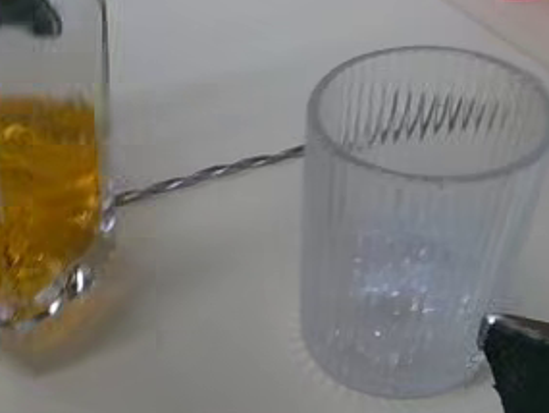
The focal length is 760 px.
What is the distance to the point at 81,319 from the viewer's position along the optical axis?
0.280 meters

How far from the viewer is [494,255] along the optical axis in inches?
8.76

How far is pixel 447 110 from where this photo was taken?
25.7 centimetres

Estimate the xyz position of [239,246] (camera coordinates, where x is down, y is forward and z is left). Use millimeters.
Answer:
(16, 312, 14)

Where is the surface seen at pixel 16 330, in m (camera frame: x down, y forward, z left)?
(0.046, 0.273, 0.097)

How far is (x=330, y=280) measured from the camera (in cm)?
24.1

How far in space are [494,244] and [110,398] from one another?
0.133 m

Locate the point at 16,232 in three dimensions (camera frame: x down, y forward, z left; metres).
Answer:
(0.008, 0.240, 0.084)

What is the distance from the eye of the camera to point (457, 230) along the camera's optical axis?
8.26 inches

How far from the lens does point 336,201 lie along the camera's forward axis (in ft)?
0.731

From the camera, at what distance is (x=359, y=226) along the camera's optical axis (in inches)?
8.68

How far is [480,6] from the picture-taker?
0.464 metres

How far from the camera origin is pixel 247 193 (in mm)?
337

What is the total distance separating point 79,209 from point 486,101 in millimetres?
134

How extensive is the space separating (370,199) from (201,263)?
110mm
